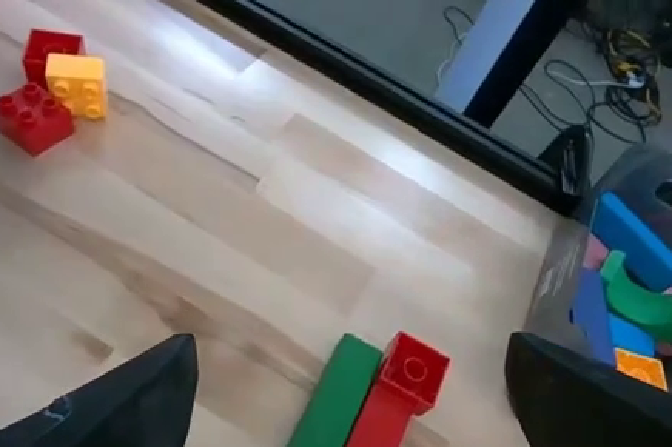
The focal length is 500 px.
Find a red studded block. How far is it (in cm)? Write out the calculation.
Location: (33, 117)
Edges: (13, 140), (51, 97)
Apparent size = √((51 − 13)² + (140 − 97)²) = 57 px
Actual size ≈ 3.4 cm
Distance = focal length × actual size / apparent size = 500 × 3.4 / 57 = 29.8 cm
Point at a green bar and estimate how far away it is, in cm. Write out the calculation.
Location: (321, 433)
Edges: (312, 396), (355, 417)
Apparent size = √((355 − 312)² + (417 − 396)²) = 48 px
Actual size ≈ 2.4 cm
Distance = focal length × actual size / apparent size = 500 × 2.4 / 48 = 25.0 cm
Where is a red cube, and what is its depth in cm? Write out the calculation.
Location: (413, 362)
Edges: (384, 359), (438, 388)
Apparent size = √((438 − 384)² + (388 − 359)²) = 61 px
Actual size ≈ 3.3 cm
Distance = focal length × actual size / apparent size = 500 × 3.3 / 61 = 27.0 cm
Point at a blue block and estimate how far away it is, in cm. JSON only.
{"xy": [652, 262], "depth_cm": 33.2}
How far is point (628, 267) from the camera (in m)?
0.341
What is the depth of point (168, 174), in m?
0.321
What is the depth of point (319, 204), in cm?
33.9
